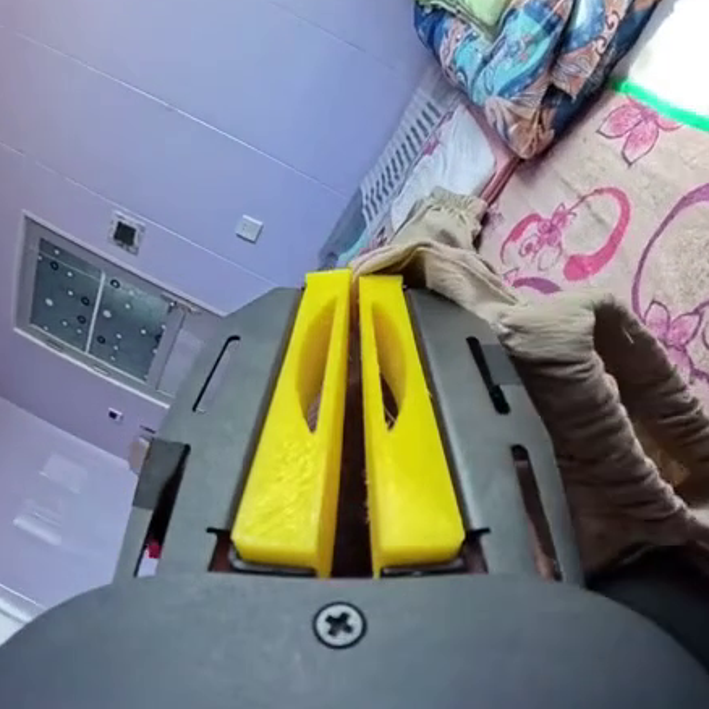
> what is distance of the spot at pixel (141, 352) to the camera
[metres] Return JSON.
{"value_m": 2.36}
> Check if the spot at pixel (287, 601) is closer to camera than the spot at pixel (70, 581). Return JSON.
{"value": true}
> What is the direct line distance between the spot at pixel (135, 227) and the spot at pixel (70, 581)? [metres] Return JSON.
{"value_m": 2.11}
